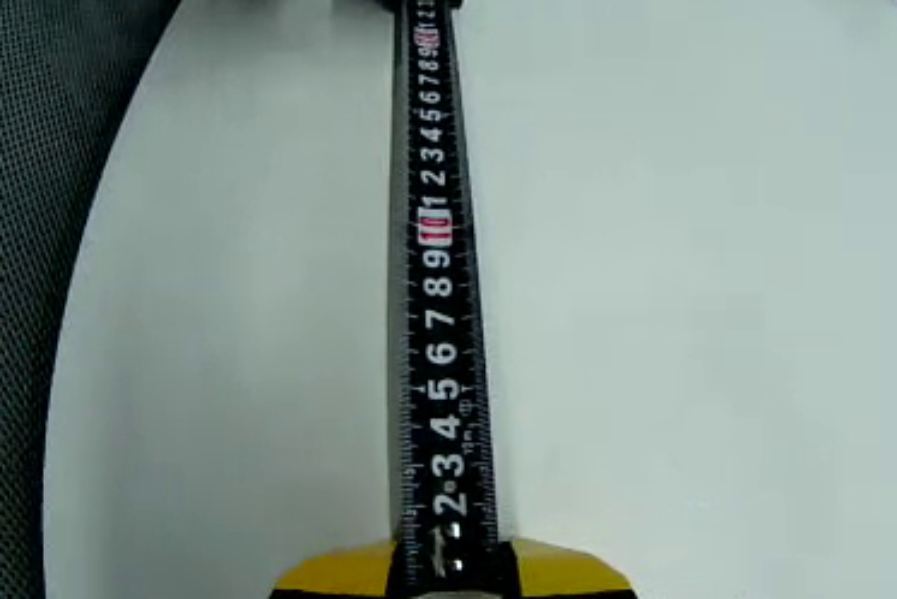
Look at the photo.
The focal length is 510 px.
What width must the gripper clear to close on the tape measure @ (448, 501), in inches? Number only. 0.9
